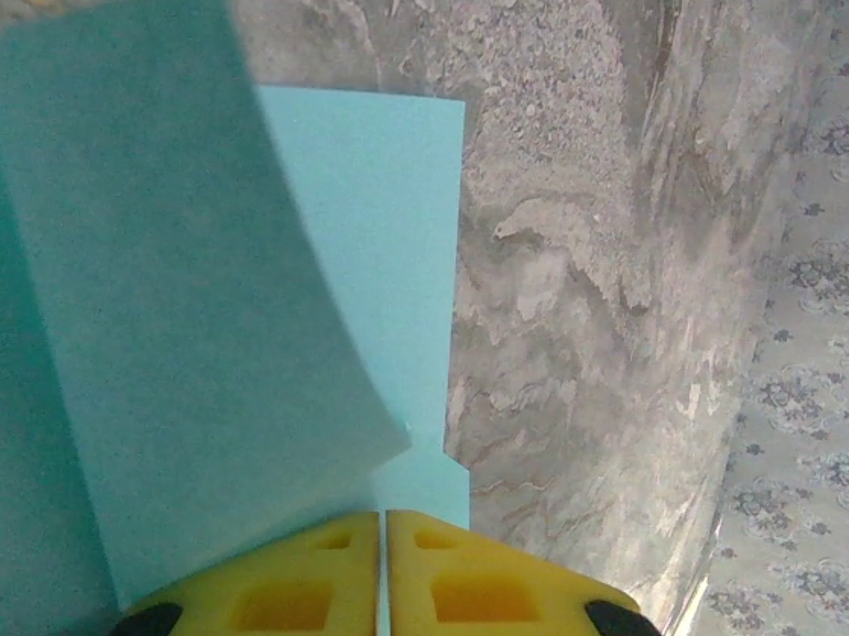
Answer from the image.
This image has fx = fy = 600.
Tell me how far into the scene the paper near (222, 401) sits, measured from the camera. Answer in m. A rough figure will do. 0.07
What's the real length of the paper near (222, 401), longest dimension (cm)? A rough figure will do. 6
